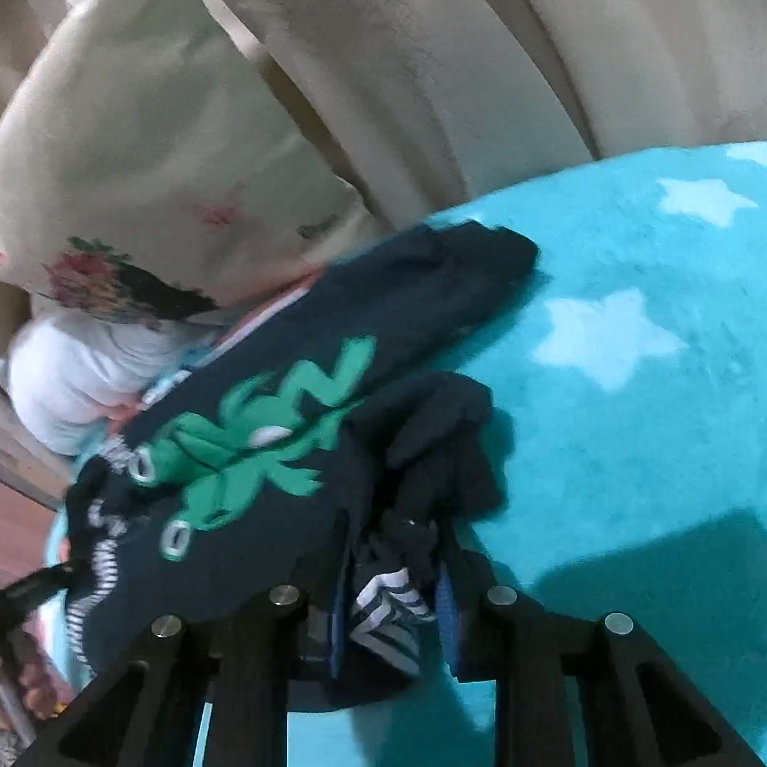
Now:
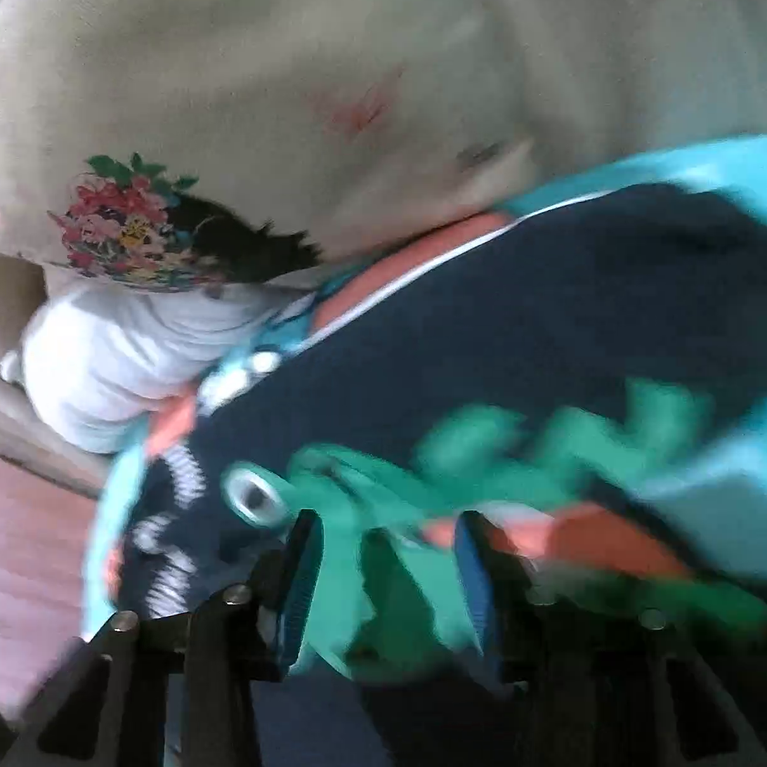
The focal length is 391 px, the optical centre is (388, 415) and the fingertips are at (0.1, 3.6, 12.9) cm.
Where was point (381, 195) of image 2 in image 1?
[247, 263]
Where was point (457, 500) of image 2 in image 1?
[240, 435]
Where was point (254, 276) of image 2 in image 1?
[176, 315]
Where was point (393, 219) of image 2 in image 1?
[260, 277]
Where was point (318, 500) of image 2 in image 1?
[170, 459]
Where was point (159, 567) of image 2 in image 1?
[100, 539]
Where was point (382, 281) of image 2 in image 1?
[256, 319]
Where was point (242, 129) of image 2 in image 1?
[153, 225]
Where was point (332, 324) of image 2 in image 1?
[220, 347]
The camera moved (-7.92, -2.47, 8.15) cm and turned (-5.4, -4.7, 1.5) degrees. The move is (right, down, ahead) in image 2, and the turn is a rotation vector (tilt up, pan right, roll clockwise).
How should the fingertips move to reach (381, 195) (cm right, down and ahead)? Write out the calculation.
Match in image 1: (247, 263)
Lens distortion: too large to triangulate
Depth: about 16.2 cm
Right of the camera: about -0.3 cm
Down from the camera: about -10.3 cm
Offset = (right, down, depth) - fingertips = (-0.3, -10.3, 16.2) - (0.1, 3.6, 12.9) = (-0.4, -13.9, 3.3) cm
Would the fingertips close on that exact spot? no
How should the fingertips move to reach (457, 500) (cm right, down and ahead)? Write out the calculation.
Match in image 1: (240, 435)
Lens distortion: small
Without the rotation = (240, 435) rotated by (5.4, 4.7, -1.5) degrees = (276, 401)
Disparity in x = 276 - 457 = -181 px
Pixels from centre = 276 - 388 = -112 px
Depth = (focal length * move right - pixels from centre * move ahead) / disparity = (391 * (-7.92) - (-112) * 8.15) / (-181) = (-3096.72 - (-912.8)) / (-181) = -2183.92 / (-181) = 12.1 cm
Right of the camera = (x - centre x) * depth / focal length = (457 - 388) * 12.1 / 391 = 2.1 cm
Down from the camera = (y - centre y) * depth / focal length = (500 - 415) * 12.1 / 391 = 2.6 cm
Offset = (right, down, depth) - fingertips = (2.1, 2.6, 12.1) - (0.1, 3.6, 12.9) = (2.0, -1.0, -0.8) cm
Would the fingertips close on that exact spot? maybe
